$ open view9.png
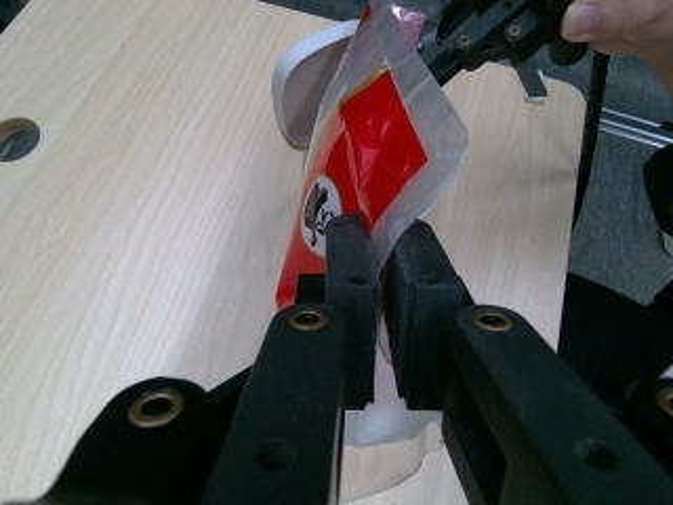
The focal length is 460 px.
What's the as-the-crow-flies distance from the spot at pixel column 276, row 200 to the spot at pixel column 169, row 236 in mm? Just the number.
96
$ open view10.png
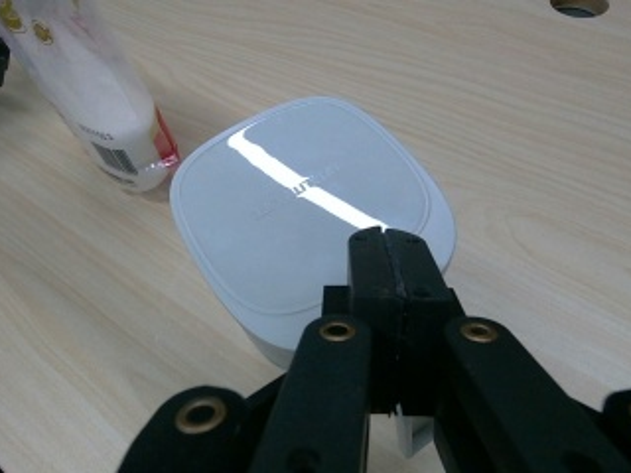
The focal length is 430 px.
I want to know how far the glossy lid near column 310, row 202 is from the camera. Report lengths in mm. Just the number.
140
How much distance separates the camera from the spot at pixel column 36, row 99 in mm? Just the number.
379
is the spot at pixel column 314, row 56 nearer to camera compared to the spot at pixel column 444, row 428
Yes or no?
no
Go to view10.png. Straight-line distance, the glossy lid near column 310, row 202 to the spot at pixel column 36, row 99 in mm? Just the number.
351
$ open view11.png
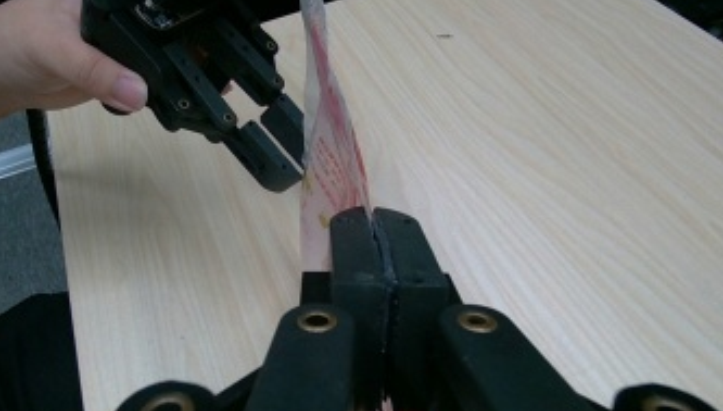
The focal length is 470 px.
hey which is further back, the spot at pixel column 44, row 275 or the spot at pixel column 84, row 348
spot at pixel column 44, row 275
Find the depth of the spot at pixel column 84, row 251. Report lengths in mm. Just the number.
331
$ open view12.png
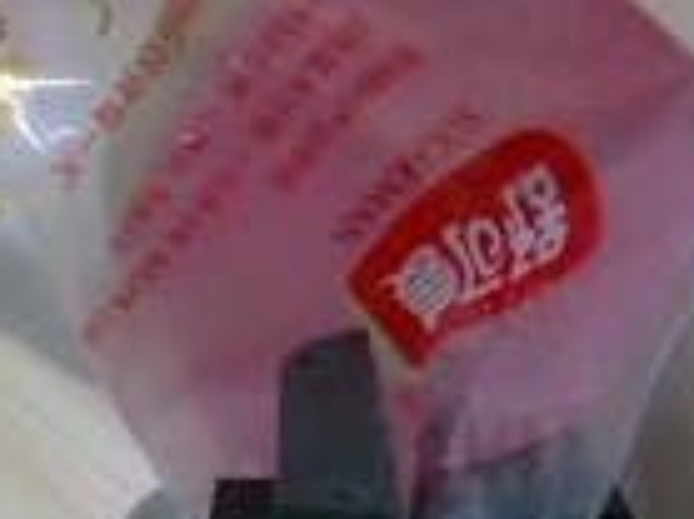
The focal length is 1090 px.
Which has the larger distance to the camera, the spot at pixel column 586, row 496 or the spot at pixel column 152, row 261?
spot at pixel column 152, row 261
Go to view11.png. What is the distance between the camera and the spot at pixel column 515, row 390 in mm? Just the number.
59
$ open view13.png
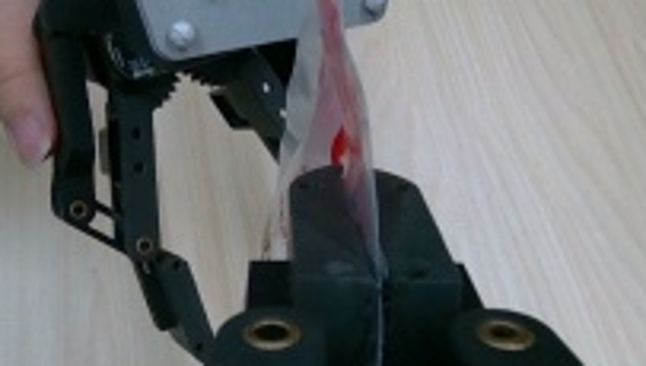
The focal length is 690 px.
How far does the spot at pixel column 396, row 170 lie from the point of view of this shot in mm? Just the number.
397
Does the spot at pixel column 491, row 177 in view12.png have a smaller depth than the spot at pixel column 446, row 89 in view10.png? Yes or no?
yes
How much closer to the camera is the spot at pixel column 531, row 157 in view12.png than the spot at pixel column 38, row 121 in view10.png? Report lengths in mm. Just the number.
277
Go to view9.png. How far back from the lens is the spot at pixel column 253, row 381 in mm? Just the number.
63
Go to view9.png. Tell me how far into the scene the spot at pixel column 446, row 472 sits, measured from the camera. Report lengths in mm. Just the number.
324
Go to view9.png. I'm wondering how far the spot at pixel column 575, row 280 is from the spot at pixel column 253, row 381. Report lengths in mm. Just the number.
501
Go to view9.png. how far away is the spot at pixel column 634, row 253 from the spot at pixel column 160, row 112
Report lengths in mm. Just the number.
1099
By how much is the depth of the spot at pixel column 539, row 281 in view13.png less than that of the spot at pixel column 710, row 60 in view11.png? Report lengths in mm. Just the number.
63
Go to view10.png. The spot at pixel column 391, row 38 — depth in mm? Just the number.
367
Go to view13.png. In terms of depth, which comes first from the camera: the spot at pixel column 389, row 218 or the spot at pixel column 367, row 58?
spot at pixel column 389, row 218
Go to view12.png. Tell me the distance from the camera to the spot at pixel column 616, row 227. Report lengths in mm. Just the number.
83
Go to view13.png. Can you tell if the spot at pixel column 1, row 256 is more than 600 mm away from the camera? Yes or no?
no
